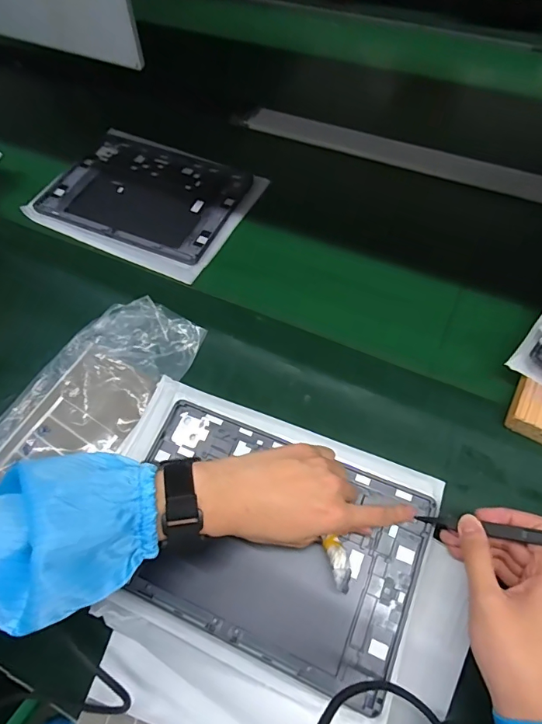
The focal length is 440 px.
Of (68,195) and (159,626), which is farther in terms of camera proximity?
(68,195)

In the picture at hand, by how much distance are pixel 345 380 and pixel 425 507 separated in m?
0.145

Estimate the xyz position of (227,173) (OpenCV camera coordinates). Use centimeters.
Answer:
(-6.1, -26.3, 62.4)

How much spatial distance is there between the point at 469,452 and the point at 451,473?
0.027 metres

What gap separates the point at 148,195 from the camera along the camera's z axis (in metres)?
0.607

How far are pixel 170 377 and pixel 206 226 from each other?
0.226 m

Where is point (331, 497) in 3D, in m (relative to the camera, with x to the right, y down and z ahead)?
(0.045, 0.101, 0.324)

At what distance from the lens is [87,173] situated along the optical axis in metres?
0.639

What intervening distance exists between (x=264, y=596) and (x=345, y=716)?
100mm

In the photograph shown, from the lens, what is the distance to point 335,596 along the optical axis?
35.7cm

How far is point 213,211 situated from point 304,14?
640 mm

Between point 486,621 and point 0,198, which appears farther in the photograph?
point 0,198

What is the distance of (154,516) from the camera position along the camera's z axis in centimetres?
29.5

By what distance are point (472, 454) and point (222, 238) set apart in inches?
15.05

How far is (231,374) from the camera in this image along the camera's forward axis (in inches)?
18.00

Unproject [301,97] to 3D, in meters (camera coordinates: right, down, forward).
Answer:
(0.077, -0.658, 1.116)

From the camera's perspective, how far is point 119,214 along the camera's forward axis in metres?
0.591

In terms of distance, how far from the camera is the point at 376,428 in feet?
1.419

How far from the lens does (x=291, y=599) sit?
14.29 inches

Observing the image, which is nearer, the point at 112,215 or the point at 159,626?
the point at 159,626

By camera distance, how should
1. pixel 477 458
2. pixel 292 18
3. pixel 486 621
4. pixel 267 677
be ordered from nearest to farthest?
pixel 486 621 → pixel 267 677 → pixel 477 458 → pixel 292 18

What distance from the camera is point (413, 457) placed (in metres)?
0.415

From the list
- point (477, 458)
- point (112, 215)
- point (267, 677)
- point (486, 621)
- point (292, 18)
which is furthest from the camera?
point (292, 18)
